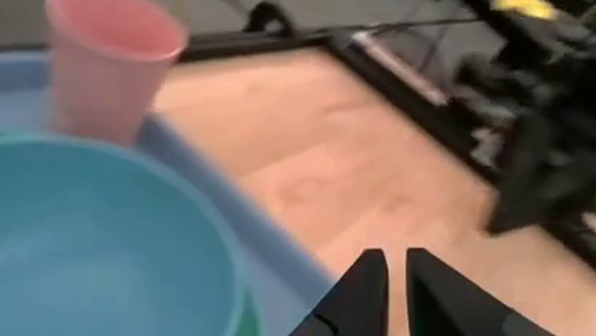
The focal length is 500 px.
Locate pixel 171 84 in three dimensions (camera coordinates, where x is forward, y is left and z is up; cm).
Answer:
(51.7, 12.6, 8.3)

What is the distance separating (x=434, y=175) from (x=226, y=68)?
0.29 metres

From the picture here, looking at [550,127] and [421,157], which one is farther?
[421,157]

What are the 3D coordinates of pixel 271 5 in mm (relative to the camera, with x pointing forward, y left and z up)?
(726, 36, 232)

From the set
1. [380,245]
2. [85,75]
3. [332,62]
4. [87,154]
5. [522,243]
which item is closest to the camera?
[87,154]

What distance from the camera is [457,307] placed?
7.4 centimetres

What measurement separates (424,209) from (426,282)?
48.4 cm

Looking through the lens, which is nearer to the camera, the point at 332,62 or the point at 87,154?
the point at 87,154

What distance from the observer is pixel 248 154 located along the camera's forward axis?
48.5 cm

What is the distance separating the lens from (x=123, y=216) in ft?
0.98

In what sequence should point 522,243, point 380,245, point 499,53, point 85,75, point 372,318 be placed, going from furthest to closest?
point 499,53, point 522,243, point 380,245, point 85,75, point 372,318

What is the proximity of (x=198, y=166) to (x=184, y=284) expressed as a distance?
0.14 metres

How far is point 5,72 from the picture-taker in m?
0.40

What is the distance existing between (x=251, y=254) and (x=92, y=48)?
0.18 meters

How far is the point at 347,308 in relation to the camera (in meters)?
0.07

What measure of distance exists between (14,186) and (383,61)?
0.66 metres

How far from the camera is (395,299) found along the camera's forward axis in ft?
1.38

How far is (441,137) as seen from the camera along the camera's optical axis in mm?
713

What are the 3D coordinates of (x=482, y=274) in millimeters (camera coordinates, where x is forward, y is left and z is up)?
(506, -192, -112)

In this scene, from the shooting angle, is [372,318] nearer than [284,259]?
Yes

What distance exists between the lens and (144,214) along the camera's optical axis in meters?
0.30

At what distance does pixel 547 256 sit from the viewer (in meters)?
0.60

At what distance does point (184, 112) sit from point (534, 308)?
40.8cm
